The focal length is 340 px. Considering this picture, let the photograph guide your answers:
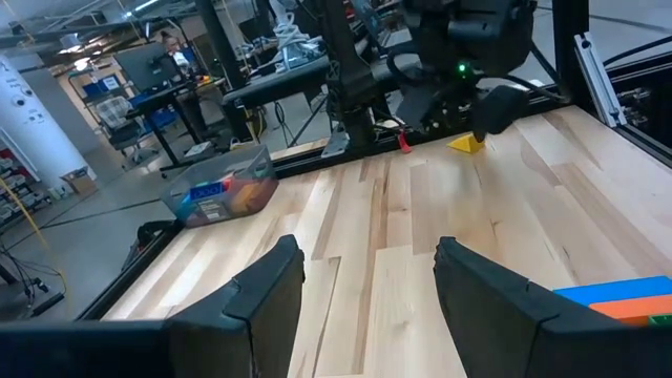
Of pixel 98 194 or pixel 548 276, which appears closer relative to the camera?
pixel 548 276

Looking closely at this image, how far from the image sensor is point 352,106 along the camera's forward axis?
603 millimetres

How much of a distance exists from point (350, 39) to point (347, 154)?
205mm

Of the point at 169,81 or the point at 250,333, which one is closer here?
the point at 250,333

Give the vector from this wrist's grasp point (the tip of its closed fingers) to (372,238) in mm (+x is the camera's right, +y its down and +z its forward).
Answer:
(31, 39, 316)

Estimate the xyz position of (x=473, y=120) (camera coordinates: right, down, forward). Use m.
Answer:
(0.166, -0.089, 0.420)

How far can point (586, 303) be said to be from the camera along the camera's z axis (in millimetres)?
244

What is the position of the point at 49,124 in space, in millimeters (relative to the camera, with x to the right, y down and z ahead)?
(-3759, -881, 4373)

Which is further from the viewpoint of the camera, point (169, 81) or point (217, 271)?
point (169, 81)

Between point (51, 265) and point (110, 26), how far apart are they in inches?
128.95

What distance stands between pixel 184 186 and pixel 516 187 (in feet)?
1.94

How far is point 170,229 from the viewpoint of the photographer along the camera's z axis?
0.64 meters

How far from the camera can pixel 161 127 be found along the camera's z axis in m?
4.55

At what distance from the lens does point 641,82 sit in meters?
0.52

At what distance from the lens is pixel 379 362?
279 millimetres

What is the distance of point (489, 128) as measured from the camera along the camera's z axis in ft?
1.32

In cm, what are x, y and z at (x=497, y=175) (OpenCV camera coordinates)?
(21.0, -2.2, 45.1)

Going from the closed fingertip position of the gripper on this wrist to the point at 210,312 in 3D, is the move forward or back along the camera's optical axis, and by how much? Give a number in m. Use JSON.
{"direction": "back", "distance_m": 0.049}

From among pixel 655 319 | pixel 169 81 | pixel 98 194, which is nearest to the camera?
pixel 655 319

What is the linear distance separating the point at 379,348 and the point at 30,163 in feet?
18.76

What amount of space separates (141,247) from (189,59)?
475.5 centimetres

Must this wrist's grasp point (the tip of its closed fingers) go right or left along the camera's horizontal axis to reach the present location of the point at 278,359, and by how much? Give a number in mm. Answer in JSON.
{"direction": "left", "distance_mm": 24}

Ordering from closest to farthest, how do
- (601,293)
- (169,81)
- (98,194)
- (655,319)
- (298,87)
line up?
(655,319)
(601,293)
(298,87)
(169,81)
(98,194)

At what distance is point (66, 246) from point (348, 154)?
396.5cm

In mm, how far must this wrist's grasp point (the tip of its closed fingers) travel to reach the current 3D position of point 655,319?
226

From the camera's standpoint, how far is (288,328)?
0.275 ft

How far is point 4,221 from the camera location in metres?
4.05
